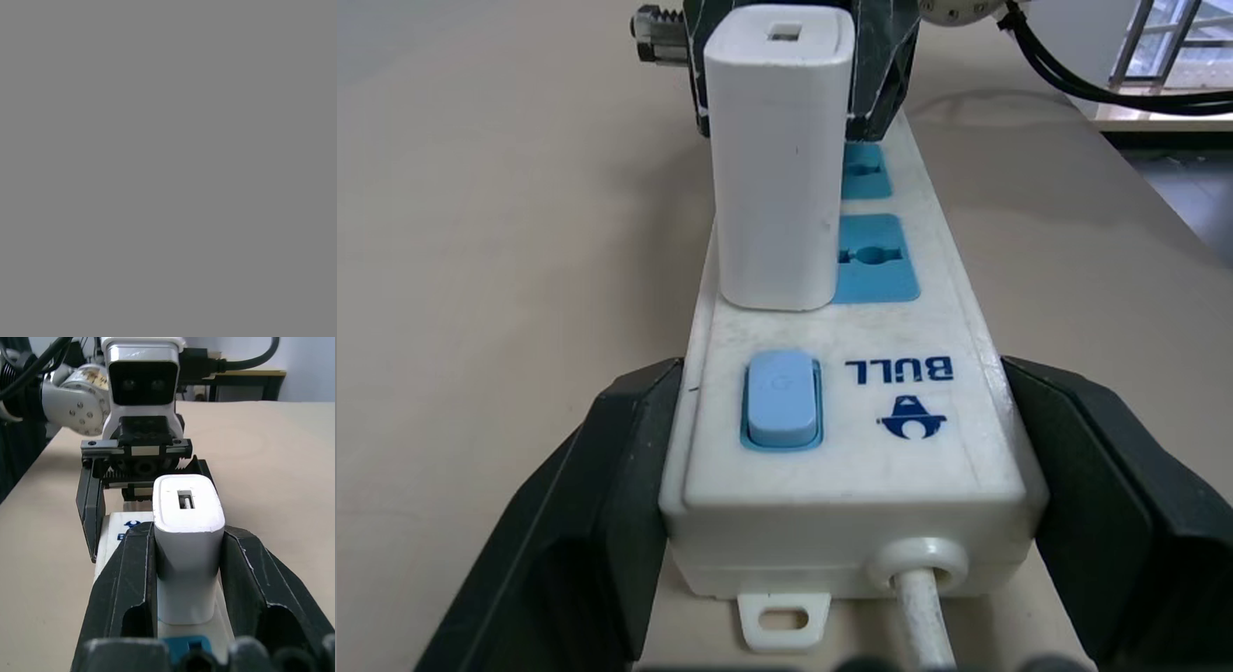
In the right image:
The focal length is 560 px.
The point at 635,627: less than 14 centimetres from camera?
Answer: yes
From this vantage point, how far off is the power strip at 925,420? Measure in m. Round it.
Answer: 0.09 metres or so.
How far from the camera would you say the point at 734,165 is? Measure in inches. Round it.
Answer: Its depth is about 4 inches.
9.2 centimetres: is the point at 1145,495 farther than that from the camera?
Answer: no
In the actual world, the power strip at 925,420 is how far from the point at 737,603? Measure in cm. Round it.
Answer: 5 centimetres or so.
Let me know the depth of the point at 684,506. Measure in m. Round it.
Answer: It's 0.08 metres away.
